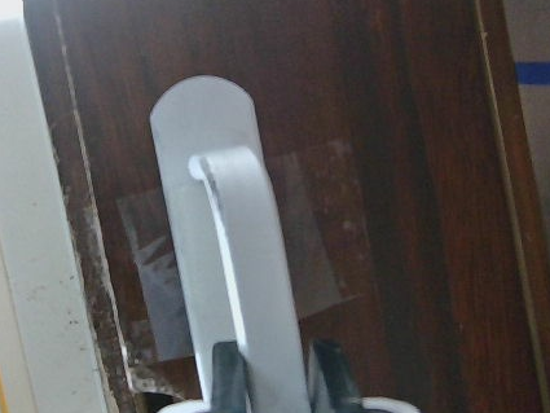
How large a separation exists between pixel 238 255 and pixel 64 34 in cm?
8.6

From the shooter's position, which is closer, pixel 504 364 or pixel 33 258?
pixel 33 258

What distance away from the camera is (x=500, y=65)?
0.913 feet

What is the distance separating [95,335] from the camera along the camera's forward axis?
23.8 cm

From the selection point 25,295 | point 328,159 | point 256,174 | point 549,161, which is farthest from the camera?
point 549,161

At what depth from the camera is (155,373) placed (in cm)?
17.4

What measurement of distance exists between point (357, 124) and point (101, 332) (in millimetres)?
137

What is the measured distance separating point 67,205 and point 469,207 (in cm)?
17.3

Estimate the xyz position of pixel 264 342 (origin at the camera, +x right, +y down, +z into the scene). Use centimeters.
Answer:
(-0.2, 3.1, 14.0)

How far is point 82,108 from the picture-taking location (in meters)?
0.173

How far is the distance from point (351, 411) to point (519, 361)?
0.194m

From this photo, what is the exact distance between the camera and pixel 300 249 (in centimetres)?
19.1

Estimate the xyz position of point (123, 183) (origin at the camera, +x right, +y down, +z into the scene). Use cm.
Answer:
(-4.4, -0.7, 17.3)

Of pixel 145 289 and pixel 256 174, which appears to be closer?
pixel 256 174

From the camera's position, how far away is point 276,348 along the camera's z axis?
0.140 meters

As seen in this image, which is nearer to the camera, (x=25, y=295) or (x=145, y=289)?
(x=145, y=289)

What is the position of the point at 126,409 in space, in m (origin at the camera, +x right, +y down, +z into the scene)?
(-0.060, 0.082, 0.238)

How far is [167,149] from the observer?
0.165m

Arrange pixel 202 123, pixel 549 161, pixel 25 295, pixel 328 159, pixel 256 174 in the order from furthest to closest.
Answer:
pixel 549 161
pixel 25 295
pixel 328 159
pixel 202 123
pixel 256 174

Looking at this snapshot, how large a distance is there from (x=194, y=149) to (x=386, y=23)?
138 millimetres

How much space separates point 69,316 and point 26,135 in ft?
0.246

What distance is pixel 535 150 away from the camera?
280 mm

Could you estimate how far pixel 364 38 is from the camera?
10.40 inches
